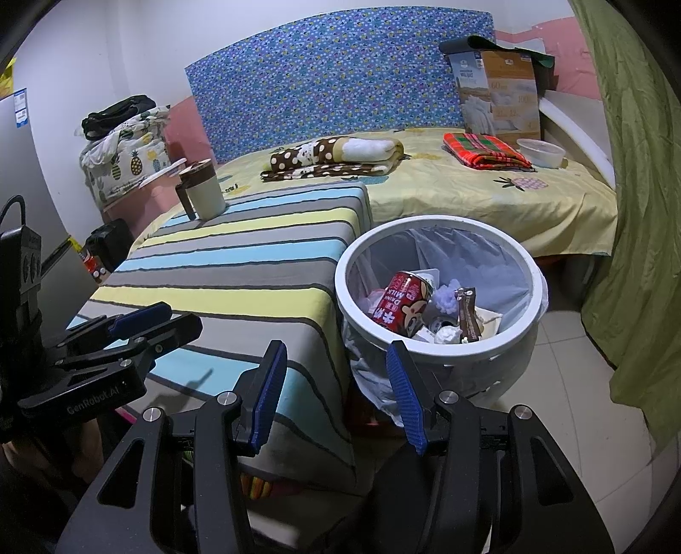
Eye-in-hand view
Input: Which is nearer to the camera, would you say: the surface at column 193, row 125 or the red milk can at pixel column 399, row 309?
Output: The red milk can at pixel column 399, row 309.
Input: In this picture, how far from the camera is the white round trash bin at pixel column 521, row 255?
Output: 0.259 m.
Input: Give the depth of the brown wrapper at pixel column 466, row 313 relative to the camera.
Output: 0.254 m.
Input: The surface at column 247, row 282 is how far from the camera?
Output: 0.334 m.
Input: distance camera the surface at column 131, row 298
Output: 0.374 m.
Input: please estimate depth for the surface at column 173, row 422
Output: 0.067 m.
Input: Tell me the distance between the red milk can at pixel column 399, row 309 and the brown wrapper at pixel column 466, row 313.
Output: 0.074 m.
Input: The surface at column 282, row 136: how much farther than the surface at column 508, row 108?
Output: 0.664 m.
